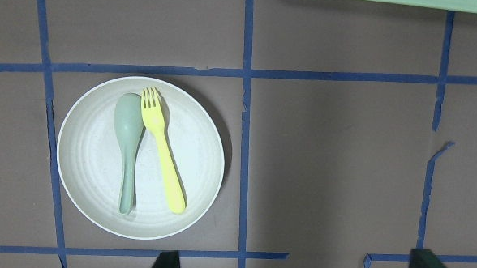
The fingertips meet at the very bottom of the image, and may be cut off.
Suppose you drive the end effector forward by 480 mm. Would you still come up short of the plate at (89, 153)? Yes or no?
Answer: no
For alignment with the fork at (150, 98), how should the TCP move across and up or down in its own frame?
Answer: In gripper coordinates, pointing the fingers straight at the fork at (150, 98) calls for a shift of 155 mm to the left and 59 mm up.
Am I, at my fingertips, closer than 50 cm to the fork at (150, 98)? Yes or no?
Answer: yes
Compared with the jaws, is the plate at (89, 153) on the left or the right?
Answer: From the hand's current position, the plate at (89, 153) is to the left.
